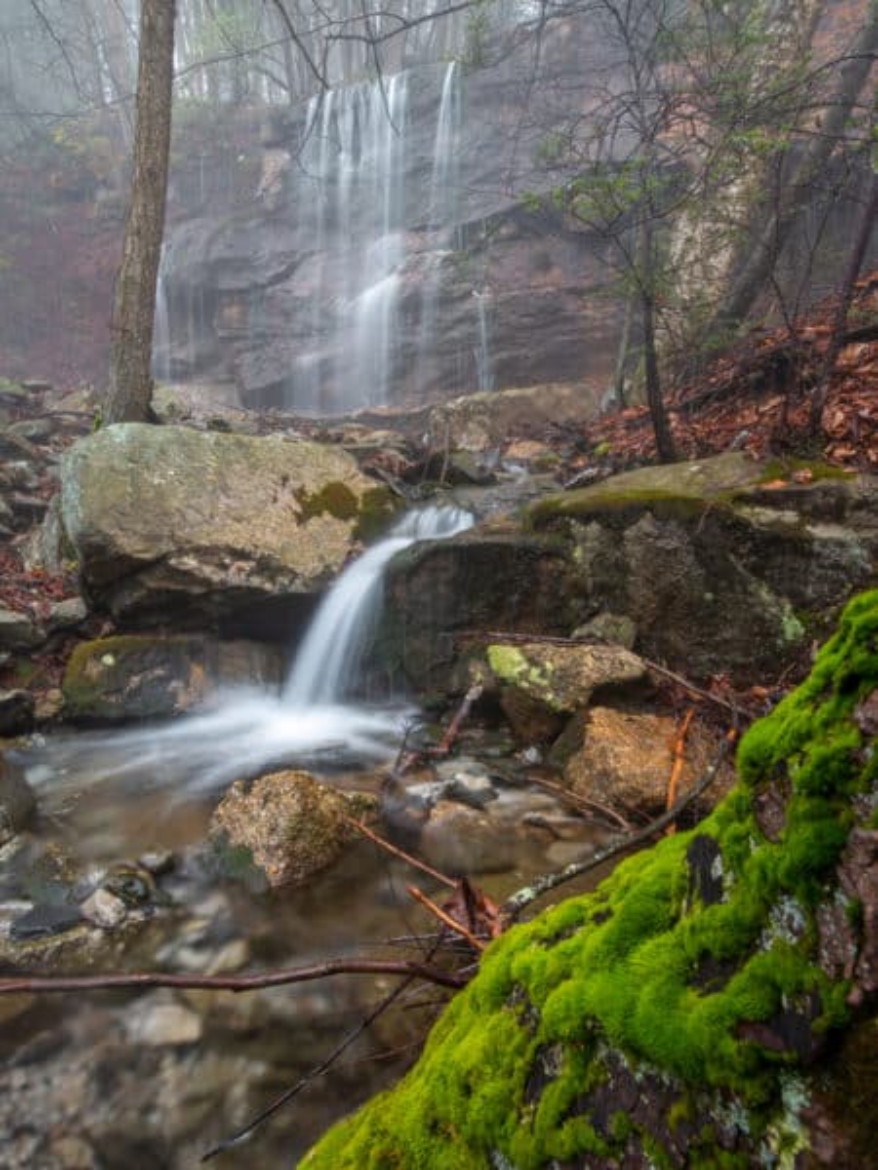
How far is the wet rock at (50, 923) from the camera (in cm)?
291.6
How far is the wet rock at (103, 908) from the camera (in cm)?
295.7
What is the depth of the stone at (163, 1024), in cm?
239.3
